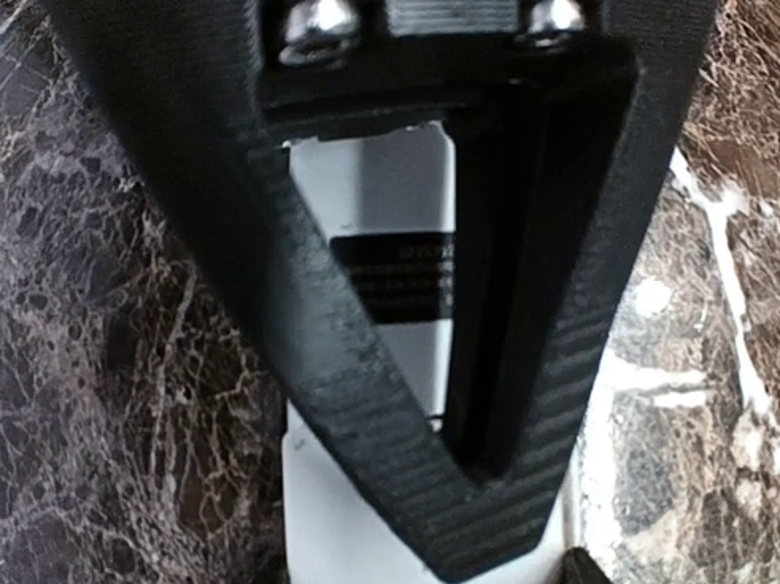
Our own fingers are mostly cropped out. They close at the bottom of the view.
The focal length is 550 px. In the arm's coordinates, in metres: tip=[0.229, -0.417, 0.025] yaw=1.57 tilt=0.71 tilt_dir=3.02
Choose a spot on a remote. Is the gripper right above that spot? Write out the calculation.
Remote: pixel (328, 541)
Going straight down, the gripper lands at: (430, 577)
Gap right in the picture ≈ -0.018 m
Gap up in the picture ≈ 0.008 m
Picture right, in the arm's axes = (cos(yaw), sin(yaw)) = (cos(1.57), sin(1.57)) = (0.001, 1.000)
Picture up, in the arm's axes = (-sin(yaw), cos(yaw)) = (-1.000, 0.001)
Move = gap right × picture right + gap up × picture up = -0.018 × (0.001, 1.000) + 0.008 × (-1.000, 0.001) = (-0.008, -0.018) m
Goal = tip + move = (0.229, -0.417) + (-0.008, -0.018) = (0.221, -0.435) m
Length of the move = √((-0.008)² + (-0.018)²) = 0.01970 m
Lined up (within 0.02 m)? 0.01970 < 0.02, so yes
